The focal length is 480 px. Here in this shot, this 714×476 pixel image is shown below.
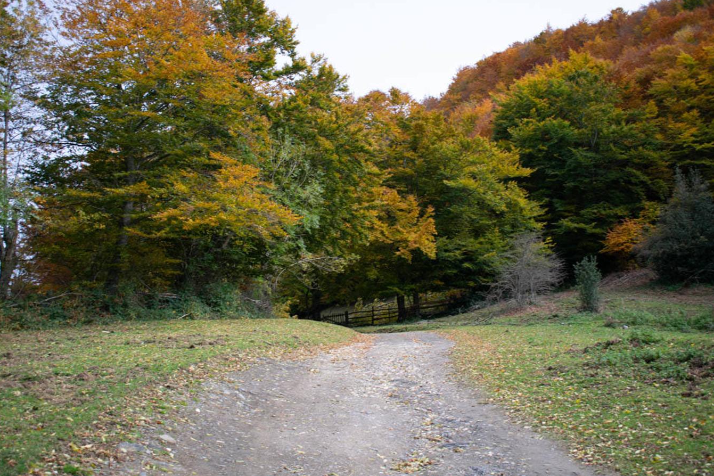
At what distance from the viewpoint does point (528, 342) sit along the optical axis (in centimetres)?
1331

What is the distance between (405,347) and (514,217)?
1765cm

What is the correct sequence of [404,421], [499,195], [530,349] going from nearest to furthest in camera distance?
1. [404,421]
2. [530,349]
3. [499,195]

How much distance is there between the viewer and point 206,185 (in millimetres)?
16677

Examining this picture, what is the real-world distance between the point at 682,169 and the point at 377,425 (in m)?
31.4

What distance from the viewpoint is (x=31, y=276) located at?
18043 millimetres

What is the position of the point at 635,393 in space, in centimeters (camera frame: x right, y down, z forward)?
(404, 225, 692)

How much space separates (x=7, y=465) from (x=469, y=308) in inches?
1047

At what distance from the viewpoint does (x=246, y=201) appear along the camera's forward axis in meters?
15.1

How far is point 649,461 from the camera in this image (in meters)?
4.91

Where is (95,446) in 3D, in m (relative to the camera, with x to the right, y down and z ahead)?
(-2.73, 2.17, 4.97)

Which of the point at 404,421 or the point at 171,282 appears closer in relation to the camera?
the point at 404,421

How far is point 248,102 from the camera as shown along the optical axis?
728 inches

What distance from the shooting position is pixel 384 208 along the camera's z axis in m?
27.3

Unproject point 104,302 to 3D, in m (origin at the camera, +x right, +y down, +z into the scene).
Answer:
(-8.78, 2.24, 16.53)

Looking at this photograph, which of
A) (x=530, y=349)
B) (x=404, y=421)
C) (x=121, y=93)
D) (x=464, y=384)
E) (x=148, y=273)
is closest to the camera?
(x=404, y=421)

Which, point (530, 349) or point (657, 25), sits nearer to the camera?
point (530, 349)

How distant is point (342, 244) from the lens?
24.8 m

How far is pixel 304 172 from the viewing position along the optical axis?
21321 mm

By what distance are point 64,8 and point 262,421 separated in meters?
15.8

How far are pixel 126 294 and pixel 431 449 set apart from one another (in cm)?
1428

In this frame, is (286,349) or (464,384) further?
(286,349)

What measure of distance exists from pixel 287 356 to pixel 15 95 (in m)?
10.9
